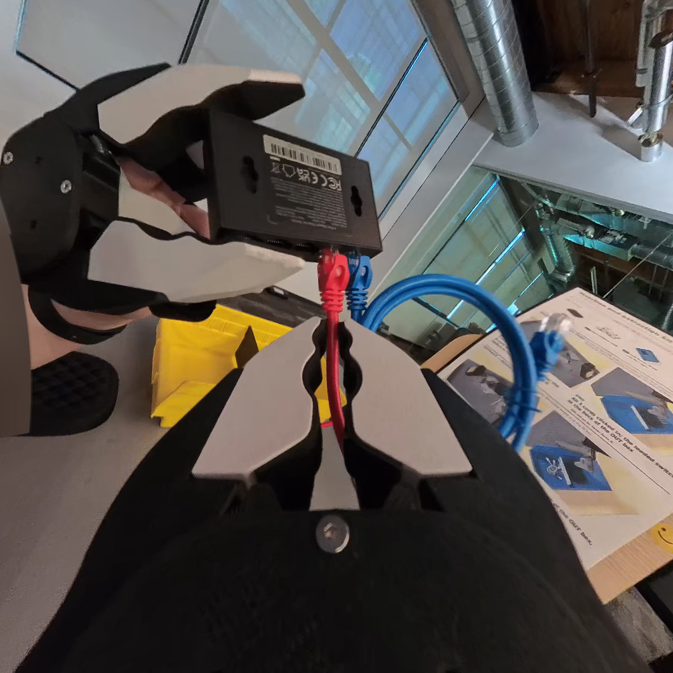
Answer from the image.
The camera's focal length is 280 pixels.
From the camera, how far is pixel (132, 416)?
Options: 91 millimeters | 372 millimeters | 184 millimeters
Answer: 372 millimeters
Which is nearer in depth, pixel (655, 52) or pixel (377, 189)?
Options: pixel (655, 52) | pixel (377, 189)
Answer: pixel (655, 52)
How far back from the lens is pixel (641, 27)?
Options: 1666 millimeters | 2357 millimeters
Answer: 1666 millimeters
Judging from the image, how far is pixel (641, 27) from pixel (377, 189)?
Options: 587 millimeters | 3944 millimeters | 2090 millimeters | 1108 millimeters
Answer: 2090 millimeters
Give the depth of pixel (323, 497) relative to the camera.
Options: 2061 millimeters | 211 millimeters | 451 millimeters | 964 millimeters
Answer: 451 millimeters
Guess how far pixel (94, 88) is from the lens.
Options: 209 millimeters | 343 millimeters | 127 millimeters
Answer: 127 millimeters
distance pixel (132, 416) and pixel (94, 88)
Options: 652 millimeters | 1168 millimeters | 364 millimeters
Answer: 364 millimeters
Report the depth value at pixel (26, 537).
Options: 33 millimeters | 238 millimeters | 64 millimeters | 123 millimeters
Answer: 238 millimeters
